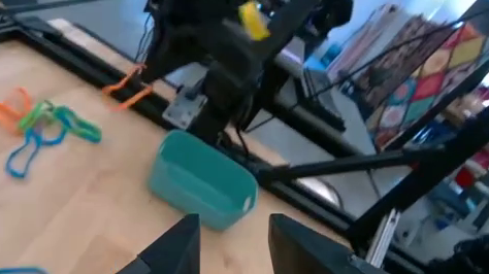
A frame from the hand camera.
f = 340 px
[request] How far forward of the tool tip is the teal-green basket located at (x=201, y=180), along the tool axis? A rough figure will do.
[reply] Approximately 41 centimeters.
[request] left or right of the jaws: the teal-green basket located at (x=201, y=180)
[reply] I'm going with left.
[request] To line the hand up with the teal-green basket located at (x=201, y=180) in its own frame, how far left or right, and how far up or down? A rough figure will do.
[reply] You'd move 2 centimeters left and 13 centimeters down.
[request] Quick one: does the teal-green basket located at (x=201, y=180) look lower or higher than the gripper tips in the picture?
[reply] In the picture, the teal-green basket located at (x=201, y=180) appears higher than the gripper tips.
